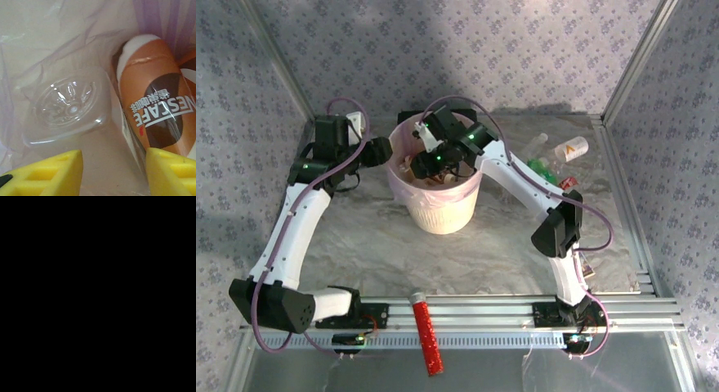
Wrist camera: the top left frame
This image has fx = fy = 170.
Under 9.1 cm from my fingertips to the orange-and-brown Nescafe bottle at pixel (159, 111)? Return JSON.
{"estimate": true}
